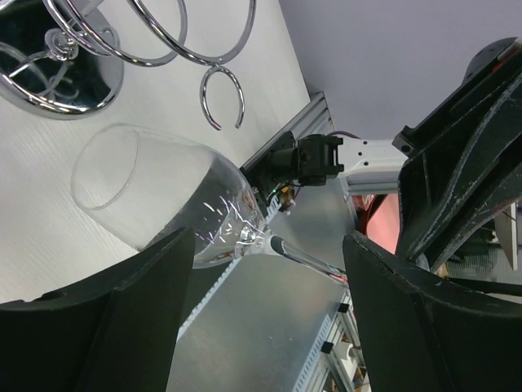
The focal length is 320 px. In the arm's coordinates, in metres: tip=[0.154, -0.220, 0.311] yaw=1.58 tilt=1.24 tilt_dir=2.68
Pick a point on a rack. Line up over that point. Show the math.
Rack: at (62, 56)
Where the gripper would land: (202, 237)
Gap right in the picture ≈ -0.005 m
Gap up in the picture ≈ 0.190 m
Picture right, in the arm's axes = (cos(yaw), sin(yaw)) = (cos(1.58), sin(1.58)) = (-0.009, 1.000)
Picture up, in the arm's axes = (-sin(yaw), cos(yaw)) = (-1.000, -0.009)
Move = gap right · picture right + gap up · picture up = -0.005 · (-0.009, 1.000) + 0.190 · (-1.000, -0.009) = (-0.190, -0.007) m
Target = tip + move = (0.154, -0.220) + (-0.190, -0.007) = (-0.036, -0.227) m
Length of the move = √((-0.190)² + (-0.007)²) = 0.190 m
Lined up before moving (within 0.02 m)? 0.190 ≥ 0.02, so no
